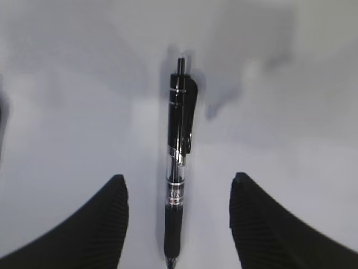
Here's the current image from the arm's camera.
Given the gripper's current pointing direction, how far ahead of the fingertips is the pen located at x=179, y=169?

4 centimetres.

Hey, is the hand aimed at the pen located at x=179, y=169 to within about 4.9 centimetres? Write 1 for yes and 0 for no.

1

